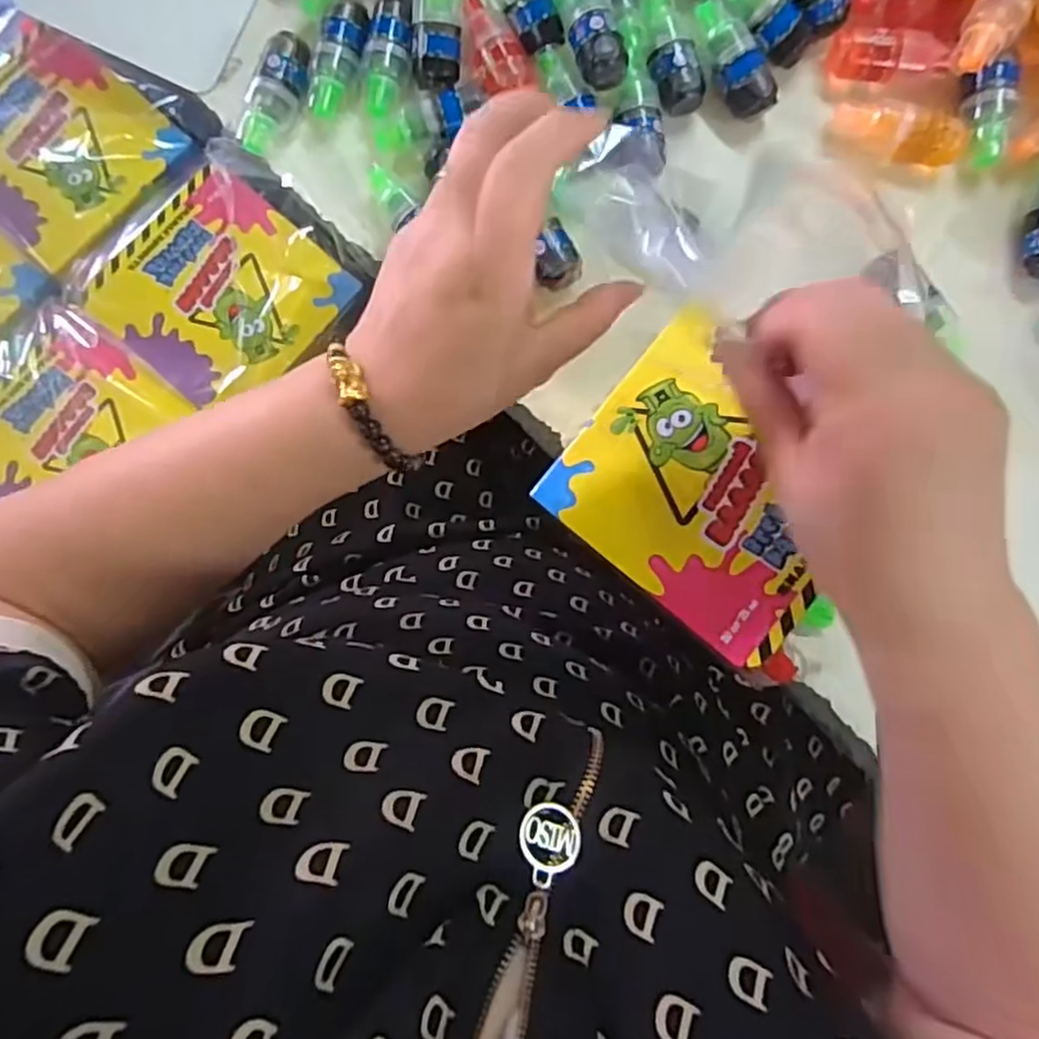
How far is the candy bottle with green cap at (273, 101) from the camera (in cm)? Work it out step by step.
Endpoints: (300, 38), (252, 153)
Real size ~ 8.0 cm
Apparent size = sqrt((300 - 252)**2 + (153 - 38)**2) = 125 px
Focal length ~ 700 px
Depth = focal length * real size / apparent size = 700 * 8.0 / 125 = 44.8 cm
